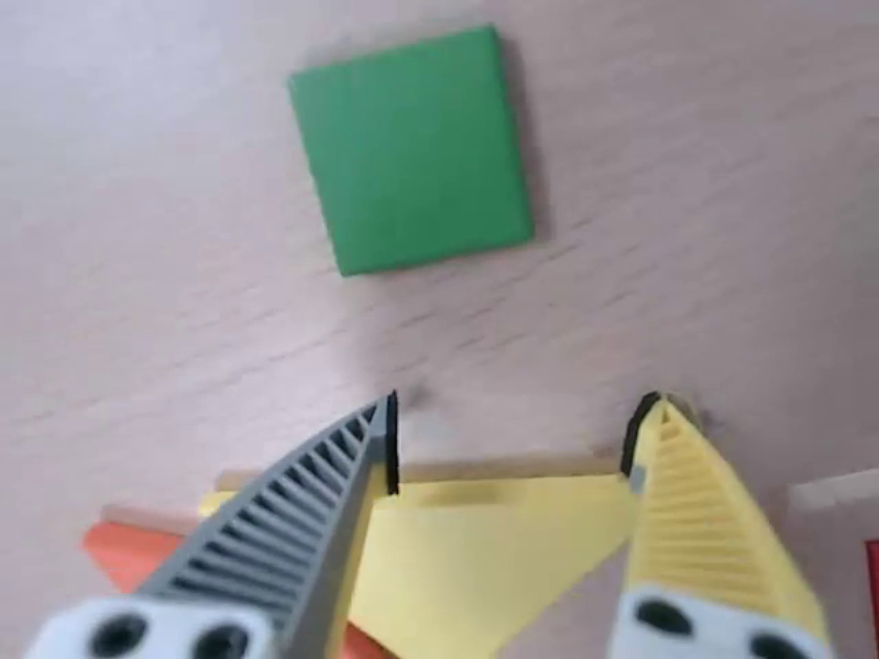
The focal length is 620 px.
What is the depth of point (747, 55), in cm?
9.8
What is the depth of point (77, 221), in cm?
11.6
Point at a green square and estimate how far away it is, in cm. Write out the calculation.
Pixel: (407, 126)
Edge pixels: (391, 50), (440, 257)
Size in the image = sqrt((440 - 391)**2 + (257 - 50)**2) = 213 px
Actual size ~ 3.5 cm
Depth = focal length * actual size / size in the image = 620 * 3.5 / 213 = 10.2 cm
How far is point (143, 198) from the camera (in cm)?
11.3
